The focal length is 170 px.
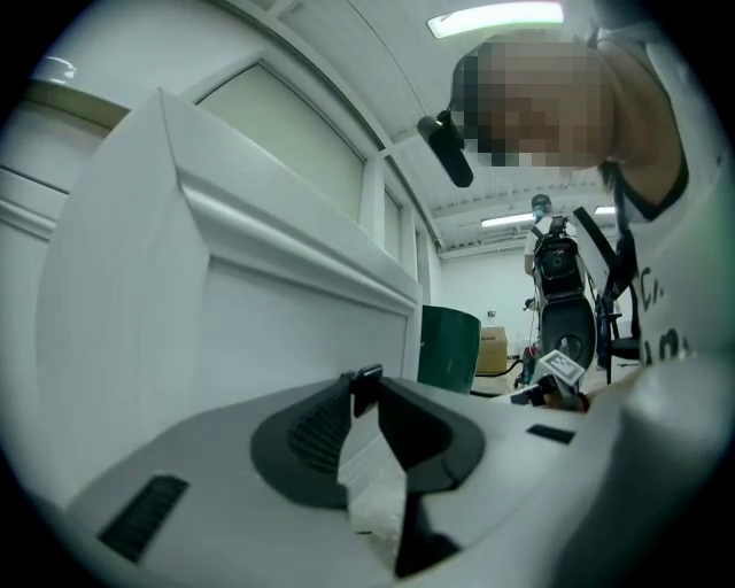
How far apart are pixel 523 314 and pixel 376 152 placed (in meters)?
4.028

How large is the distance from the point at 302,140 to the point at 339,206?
2.092 feet

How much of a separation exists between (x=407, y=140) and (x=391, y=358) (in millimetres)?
2393

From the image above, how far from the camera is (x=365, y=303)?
133 mm

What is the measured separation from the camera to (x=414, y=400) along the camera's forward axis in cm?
7.7

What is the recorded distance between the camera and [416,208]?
2732mm

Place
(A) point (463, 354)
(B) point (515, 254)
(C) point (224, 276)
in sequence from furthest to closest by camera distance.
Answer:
(B) point (515, 254) > (A) point (463, 354) > (C) point (224, 276)

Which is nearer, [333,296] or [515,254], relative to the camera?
[333,296]

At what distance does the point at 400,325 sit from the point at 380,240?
4.915 feet

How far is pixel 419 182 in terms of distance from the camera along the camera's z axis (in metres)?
2.395

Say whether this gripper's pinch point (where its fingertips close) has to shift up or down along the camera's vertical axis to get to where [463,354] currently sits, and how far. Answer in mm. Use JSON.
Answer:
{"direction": "down", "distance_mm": 222}

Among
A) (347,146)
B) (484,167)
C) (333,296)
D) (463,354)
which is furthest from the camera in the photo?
(484,167)

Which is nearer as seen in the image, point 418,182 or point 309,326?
point 309,326

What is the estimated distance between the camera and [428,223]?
3199 millimetres

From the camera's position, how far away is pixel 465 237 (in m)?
3.593

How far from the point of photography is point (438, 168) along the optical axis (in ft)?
6.871

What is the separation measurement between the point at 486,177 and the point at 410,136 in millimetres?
1443

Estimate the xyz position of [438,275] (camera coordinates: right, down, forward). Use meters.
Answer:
(1.584, -0.407, 3.549)

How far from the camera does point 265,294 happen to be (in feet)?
0.283

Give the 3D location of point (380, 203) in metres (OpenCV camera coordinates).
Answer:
(0.168, -0.932, 1.667)

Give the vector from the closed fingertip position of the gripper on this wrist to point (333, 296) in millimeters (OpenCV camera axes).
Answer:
(-29, -51, 5)

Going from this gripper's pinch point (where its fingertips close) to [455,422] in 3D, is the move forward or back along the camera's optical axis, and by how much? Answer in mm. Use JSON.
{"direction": "back", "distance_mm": 56}

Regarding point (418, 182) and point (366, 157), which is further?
point (418, 182)

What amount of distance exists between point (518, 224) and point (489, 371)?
114.83 inches

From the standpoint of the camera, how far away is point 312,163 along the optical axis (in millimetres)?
1180

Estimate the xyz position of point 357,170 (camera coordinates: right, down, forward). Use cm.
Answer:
(-7.5, -139.4, 171.3)

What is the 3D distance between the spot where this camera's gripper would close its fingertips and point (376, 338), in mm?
36
